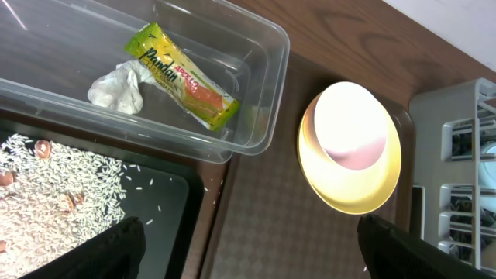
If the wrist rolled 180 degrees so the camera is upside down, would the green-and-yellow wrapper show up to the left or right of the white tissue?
left
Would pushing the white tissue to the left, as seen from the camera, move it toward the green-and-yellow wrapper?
no
